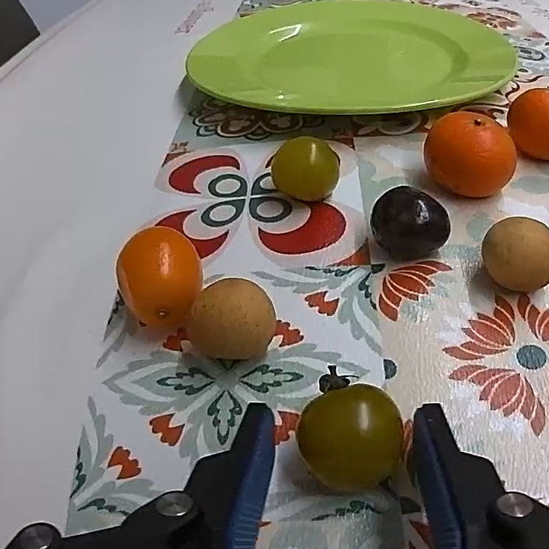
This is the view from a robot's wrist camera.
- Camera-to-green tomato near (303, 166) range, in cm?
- Approximately 18.9 cm.
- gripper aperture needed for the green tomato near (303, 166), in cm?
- Just about 2.9 cm.
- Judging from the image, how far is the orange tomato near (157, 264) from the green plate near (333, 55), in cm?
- Around 23.0 cm, point to point.
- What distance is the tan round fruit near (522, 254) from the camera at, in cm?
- Around 15.4 cm.
